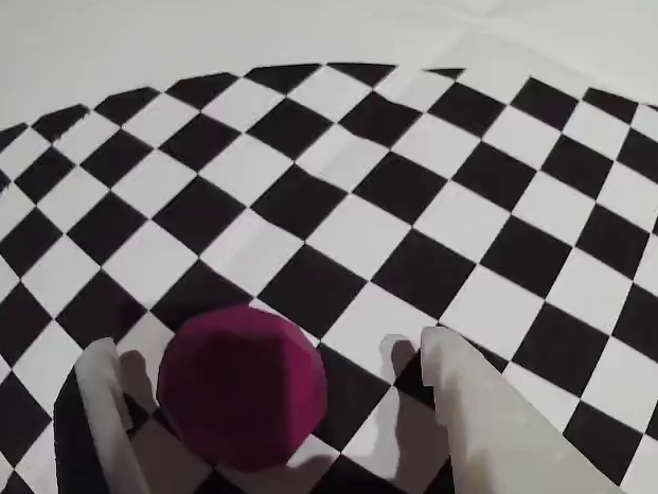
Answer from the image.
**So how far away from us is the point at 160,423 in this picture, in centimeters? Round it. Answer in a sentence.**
From the lens, the point at 160,423 is about 12 cm away.

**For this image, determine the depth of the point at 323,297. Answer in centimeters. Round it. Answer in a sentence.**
The point at 323,297 sits 14 cm from the camera.

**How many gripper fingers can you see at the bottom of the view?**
Two fingers

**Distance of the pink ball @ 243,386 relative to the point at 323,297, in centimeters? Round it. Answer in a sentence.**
A straight line from the point at 323,297 to the pink ball @ 243,386 would be 5 cm long.

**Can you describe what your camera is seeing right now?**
A faceted, dark pink round object sits between two pale gripper fingers on a black and white checkered surface.

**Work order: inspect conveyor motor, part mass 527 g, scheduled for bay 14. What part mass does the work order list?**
527 g

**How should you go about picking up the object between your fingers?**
Centre it between both fingers and close them gently so that it doesn't roll or slip away.

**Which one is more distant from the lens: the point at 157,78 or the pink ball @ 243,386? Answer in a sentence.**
Ranking the point at 157,78 and the pink ball @ 243,386 by depth, the farther comes out as the point at 157,78.

